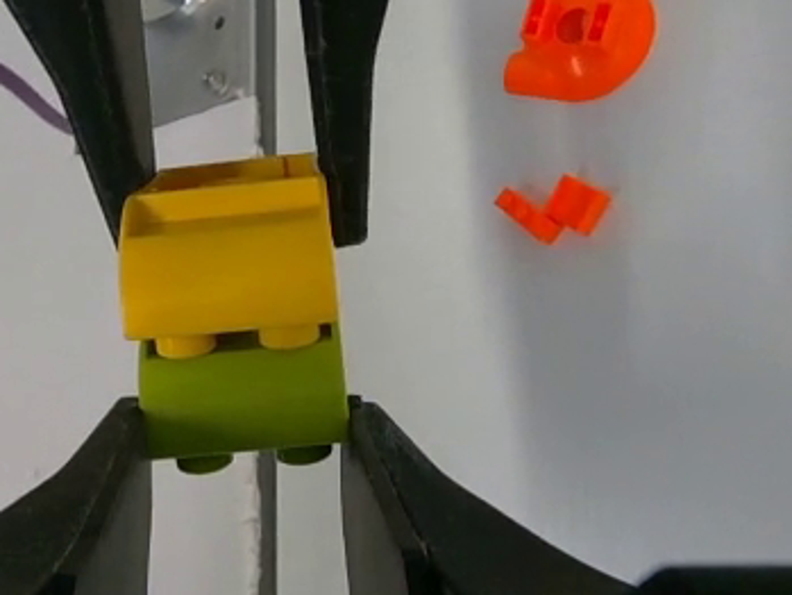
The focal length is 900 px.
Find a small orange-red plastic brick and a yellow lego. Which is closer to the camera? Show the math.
Small orange-red plastic brick: pixel (514, 203), depth ≈ 31.8 cm
Yellow lego: pixel (228, 248), depth ≈ 13.1 cm
Comparison: 13.1 < 31.8
Answer: yellow lego
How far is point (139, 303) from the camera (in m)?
0.131
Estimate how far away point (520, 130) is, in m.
0.329
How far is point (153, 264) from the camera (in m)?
0.131
